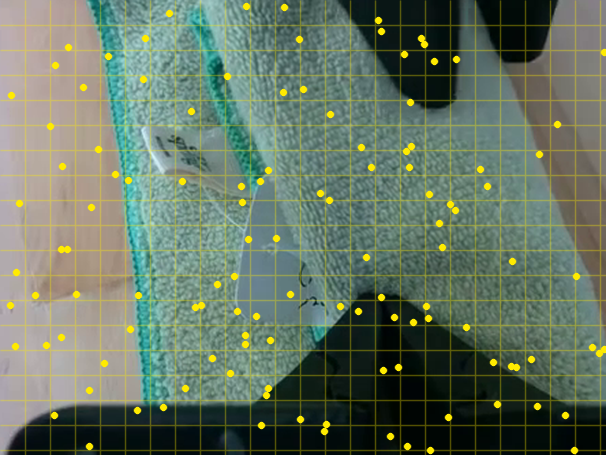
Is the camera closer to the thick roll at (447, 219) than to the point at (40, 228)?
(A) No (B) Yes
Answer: B
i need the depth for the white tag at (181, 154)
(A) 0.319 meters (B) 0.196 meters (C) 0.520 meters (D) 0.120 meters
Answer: D
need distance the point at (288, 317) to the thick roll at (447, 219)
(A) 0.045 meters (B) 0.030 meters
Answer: A
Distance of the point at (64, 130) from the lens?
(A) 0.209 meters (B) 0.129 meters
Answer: B
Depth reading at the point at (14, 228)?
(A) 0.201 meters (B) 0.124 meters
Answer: B
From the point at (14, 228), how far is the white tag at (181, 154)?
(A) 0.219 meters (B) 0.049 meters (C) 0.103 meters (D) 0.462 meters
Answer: B
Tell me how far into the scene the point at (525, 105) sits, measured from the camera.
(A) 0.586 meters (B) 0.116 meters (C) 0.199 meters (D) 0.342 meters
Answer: B
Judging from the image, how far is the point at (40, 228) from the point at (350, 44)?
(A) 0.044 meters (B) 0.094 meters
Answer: B
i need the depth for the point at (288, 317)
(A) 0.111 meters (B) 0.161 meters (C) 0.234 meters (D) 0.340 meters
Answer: A
